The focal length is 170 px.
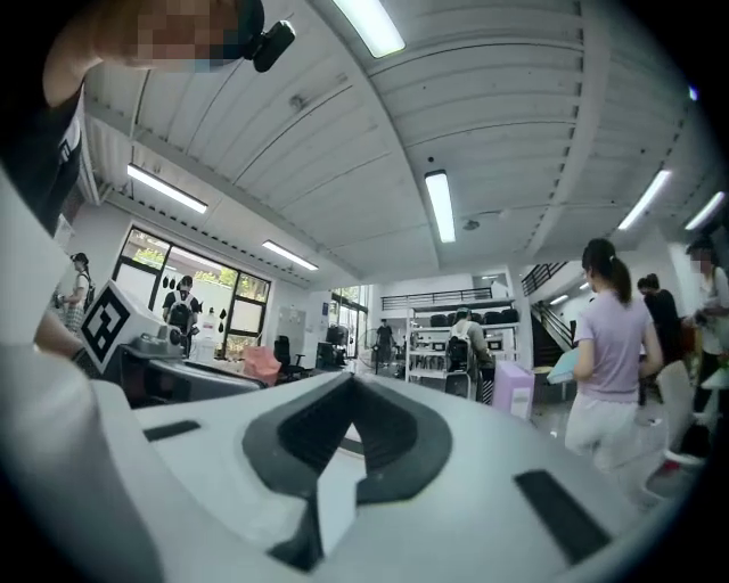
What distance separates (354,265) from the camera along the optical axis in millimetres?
4031

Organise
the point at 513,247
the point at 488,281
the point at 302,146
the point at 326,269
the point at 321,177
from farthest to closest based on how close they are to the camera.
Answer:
1. the point at 488,281
2. the point at 326,269
3. the point at 513,247
4. the point at 321,177
5. the point at 302,146

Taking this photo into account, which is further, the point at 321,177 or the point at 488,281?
the point at 488,281

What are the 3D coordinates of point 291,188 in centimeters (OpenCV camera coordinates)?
(-79.7, -128.2, 188.7)

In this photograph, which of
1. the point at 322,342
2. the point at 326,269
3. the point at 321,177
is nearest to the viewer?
the point at 321,177

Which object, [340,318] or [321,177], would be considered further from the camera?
[340,318]

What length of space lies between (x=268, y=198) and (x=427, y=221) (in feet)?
7.084

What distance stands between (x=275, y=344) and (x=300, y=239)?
2520mm

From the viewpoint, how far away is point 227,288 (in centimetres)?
340.3

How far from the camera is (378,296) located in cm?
599.0

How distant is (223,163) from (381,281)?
146.26 inches

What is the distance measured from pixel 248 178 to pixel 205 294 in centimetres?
271.2

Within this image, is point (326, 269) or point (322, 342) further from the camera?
point (322, 342)

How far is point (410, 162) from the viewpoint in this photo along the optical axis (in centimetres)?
149.0

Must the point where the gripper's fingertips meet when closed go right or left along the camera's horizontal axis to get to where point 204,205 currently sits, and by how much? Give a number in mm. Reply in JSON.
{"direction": "left", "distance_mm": 1807}

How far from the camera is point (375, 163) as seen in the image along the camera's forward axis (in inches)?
60.55

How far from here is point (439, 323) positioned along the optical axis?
2824mm

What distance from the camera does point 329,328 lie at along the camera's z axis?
5497mm

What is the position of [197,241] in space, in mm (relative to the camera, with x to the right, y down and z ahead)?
(-3087, -967, 2604)

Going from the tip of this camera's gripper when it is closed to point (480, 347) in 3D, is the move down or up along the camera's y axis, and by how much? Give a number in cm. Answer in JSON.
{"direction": "down", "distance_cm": 53.2}

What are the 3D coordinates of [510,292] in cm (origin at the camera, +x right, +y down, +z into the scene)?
(289.3, 1.8, 255.2)

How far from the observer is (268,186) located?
5.969ft

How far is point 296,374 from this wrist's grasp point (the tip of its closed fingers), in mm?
4654

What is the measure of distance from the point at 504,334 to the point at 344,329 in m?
4.326

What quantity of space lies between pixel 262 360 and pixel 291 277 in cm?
237.7

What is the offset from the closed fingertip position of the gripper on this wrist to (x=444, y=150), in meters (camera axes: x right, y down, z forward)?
(0.887, -1.431, 1.189)

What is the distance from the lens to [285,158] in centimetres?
147.7
